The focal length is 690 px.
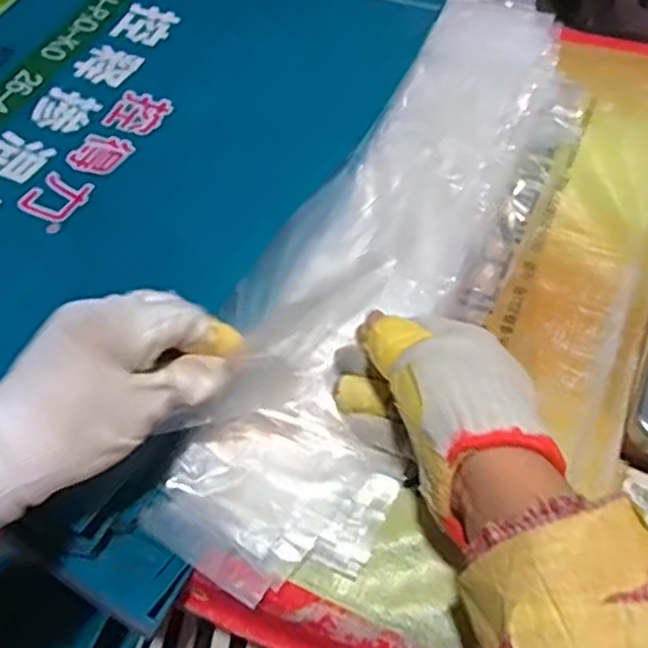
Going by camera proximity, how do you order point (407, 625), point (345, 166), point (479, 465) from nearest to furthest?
point (479, 465)
point (407, 625)
point (345, 166)

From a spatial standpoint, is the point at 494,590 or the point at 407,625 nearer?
the point at 494,590

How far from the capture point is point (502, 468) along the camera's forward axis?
0.28m

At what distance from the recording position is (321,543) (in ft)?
1.22

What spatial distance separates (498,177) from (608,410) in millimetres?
179

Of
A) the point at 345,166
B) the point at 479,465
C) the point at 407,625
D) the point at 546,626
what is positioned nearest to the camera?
the point at 546,626

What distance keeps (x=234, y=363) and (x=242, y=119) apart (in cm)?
33.2

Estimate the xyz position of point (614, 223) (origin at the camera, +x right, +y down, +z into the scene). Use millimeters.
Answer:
(201, -70, 458)

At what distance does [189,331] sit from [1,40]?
442mm

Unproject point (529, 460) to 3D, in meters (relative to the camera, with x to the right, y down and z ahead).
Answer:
(0.083, 0.054, 0.279)

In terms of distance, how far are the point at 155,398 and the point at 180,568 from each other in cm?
10.5

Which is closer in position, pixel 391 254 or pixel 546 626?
pixel 546 626

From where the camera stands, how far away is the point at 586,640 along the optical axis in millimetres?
243

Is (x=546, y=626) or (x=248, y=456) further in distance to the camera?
(x=248, y=456)

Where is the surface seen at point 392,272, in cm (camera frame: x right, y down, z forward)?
(4.5, -3.4, 43.7)

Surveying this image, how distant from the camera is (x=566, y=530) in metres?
0.25

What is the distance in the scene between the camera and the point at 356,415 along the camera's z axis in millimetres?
390

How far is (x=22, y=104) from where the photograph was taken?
1.870ft

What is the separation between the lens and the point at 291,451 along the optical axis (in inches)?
15.26

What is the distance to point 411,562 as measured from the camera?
14.45 inches

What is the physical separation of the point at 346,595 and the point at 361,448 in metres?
0.07

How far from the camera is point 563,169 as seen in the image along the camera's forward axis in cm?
48.3

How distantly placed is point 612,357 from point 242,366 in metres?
0.22
